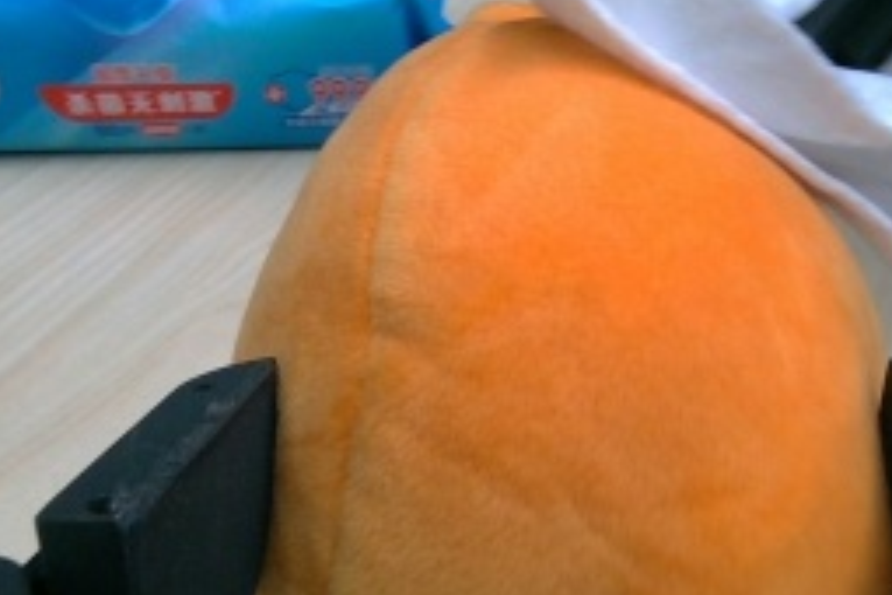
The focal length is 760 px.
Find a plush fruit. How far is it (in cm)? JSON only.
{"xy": [575, 418], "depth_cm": 7.5}
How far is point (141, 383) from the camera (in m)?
0.206
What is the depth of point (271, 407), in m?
0.085
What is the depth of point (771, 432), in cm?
7.9
